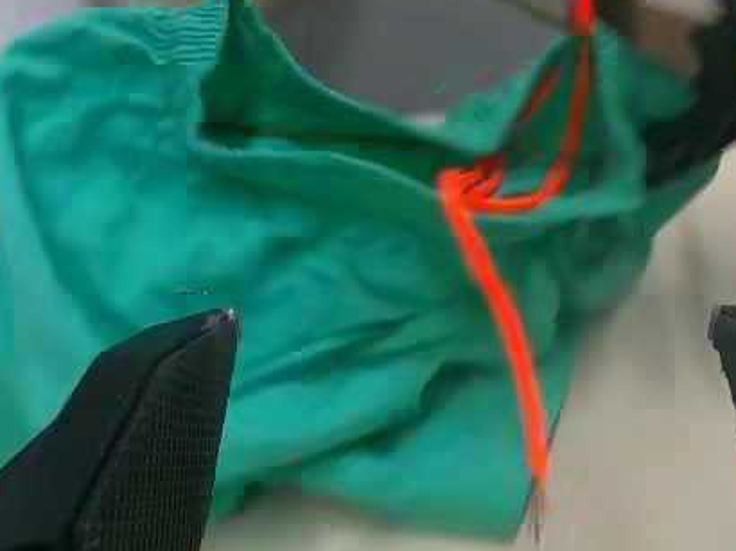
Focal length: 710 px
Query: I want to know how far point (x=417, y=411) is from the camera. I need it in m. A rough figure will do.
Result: It's roughly 0.27 metres from the lens.
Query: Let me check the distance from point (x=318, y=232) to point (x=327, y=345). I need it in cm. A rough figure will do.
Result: About 4 centimetres, straight-line.
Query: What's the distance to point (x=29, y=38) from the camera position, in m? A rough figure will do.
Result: Close to 0.23 metres.
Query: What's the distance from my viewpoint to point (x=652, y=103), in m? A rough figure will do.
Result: Roughly 0.28 metres.
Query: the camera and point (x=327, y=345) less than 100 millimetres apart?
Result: no
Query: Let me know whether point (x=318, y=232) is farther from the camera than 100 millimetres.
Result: yes
